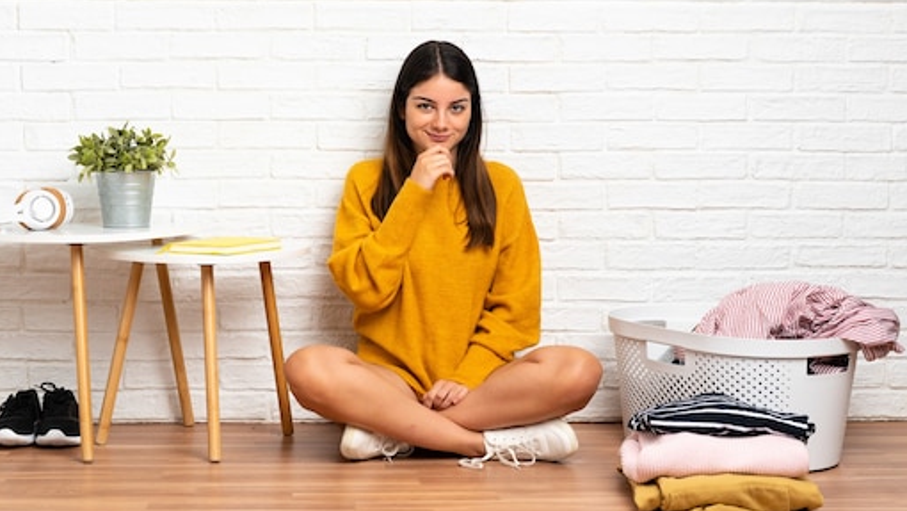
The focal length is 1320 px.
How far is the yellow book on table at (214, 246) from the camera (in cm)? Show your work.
Edge pixels: (163, 246), (281, 246)
Real size across the view ≈ 27.1 cm
Size in pixels = 281 - 163 = 118 px
Depth = focal length × real size / size in pixels = 1320 × 27.1 / 118 = 303.2 cm
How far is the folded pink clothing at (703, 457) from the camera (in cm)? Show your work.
Edge pixels: (619, 457), (809, 457)
Real size across the view ≈ 36.9 cm
Size in pixels = 809 - 619 = 190 px
Depth = focal length × real size / size in pixels = 1320 × 36.9 / 190 = 256.4 cm
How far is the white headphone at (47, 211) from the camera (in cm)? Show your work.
Edge pixels: (14, 208), (73, 208)
Real size across the view ≈ 14.0 cm
Size in pixels = 73 - 14 = 59 px
Depth = focal length × real size / size in pixels = 1320 × 14.0 / 59 = 313.2 cm
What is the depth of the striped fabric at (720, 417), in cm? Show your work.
Edge pixels: (630, 417), (814, 427)
Real size across the view ≈ 36.9 cm
Size in pixels = √((814 - 630)² + (427 - 417)²) = 184 px
Depth = focal length × real size / size in pixels = 1320 × 36.9 / 184 = 264.7 cm
